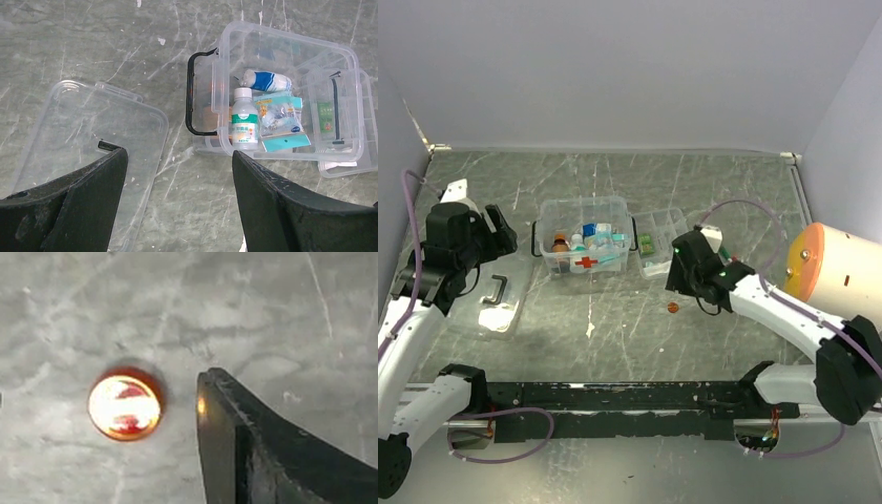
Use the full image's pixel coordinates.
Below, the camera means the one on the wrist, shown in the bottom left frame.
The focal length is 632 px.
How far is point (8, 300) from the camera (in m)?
0.225
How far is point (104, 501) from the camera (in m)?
0.235
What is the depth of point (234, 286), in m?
0.208
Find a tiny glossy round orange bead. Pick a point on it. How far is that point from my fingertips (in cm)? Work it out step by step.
Where the fingertips would meet: at (107, 371), depth ~ 14.9 cm
Tiny glossy round orange bead: at (124, 405), depth ~ 21.7 cm
Forward = object depth - fingertip depth = 21.7 - 14.9 = 6.8 cm
Right of the fingertips ~ 0.4 cm
Down from the fingertips ~ 1.9 cm
Distance = sqrt(forward**2 + right**2 + down**2) = sqrt(6.8**2 + 0.4**2 + 1.9**2) = 7.1 cm
